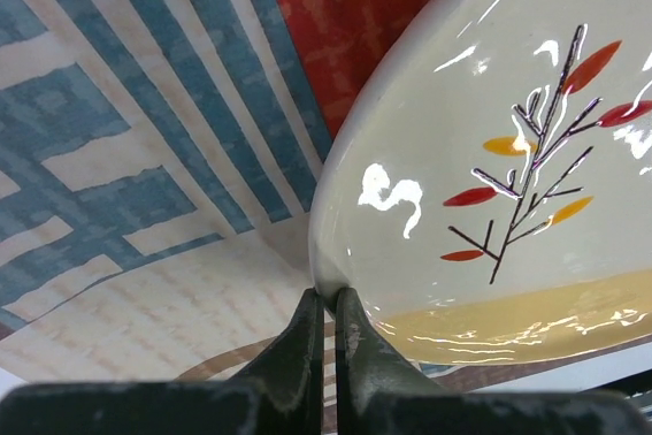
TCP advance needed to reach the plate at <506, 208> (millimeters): 12
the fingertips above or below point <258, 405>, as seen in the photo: above
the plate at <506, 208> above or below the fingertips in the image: above
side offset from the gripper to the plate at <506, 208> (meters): right 0.05
